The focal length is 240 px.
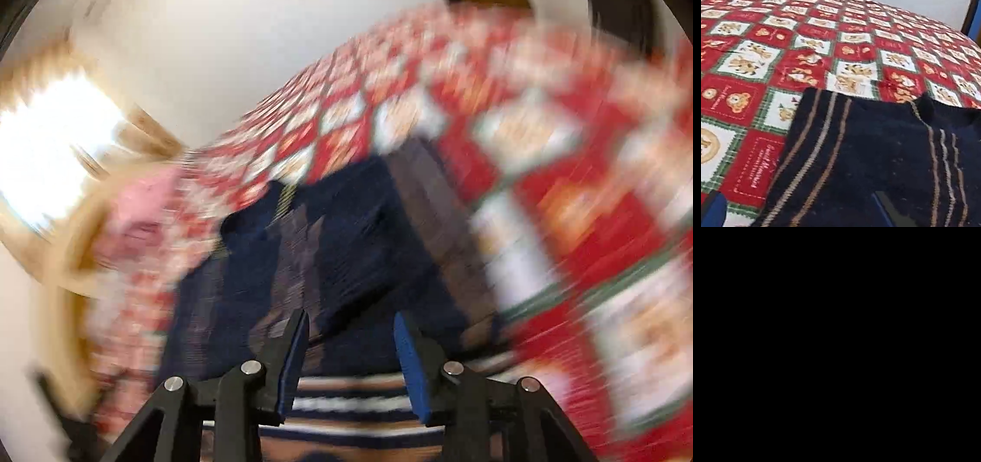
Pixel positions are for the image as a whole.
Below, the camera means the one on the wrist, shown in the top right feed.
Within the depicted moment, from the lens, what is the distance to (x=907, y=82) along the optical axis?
43.8 centimetres

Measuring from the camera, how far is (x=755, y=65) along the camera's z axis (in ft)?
1.186

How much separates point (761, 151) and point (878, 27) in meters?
0.616

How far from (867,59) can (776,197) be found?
14.46 inches

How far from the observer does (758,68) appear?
35.7 centimetres

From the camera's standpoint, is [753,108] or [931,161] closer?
[931,161]

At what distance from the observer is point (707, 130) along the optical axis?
0.734 ft

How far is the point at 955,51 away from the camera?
0.785 meters

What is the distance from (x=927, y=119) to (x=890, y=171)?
13.2cm

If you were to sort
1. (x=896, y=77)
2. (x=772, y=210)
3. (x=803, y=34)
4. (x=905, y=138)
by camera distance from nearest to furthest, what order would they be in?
1. (x=772, y=210)
2. (x=905, y=138)
3. (x=896, y=77)
4. (x=803, y=34)

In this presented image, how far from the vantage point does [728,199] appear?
0.173 m

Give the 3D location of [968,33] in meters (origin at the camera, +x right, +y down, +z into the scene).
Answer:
(1.392, -0.861, 2.188)

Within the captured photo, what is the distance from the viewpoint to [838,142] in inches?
9.22

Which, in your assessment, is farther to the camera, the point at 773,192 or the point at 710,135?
the point at 710,135

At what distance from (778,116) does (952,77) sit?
44.1 centimetres

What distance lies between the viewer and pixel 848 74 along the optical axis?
1.336 feet

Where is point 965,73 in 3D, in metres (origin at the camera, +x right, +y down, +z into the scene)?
(0.354, -0.117, 0.599)
